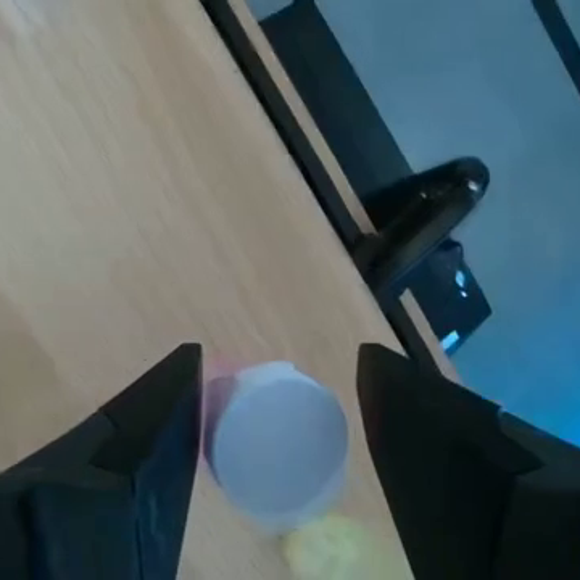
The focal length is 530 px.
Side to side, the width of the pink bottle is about 2.6 centimetres.
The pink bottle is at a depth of 9.3 centimetres.
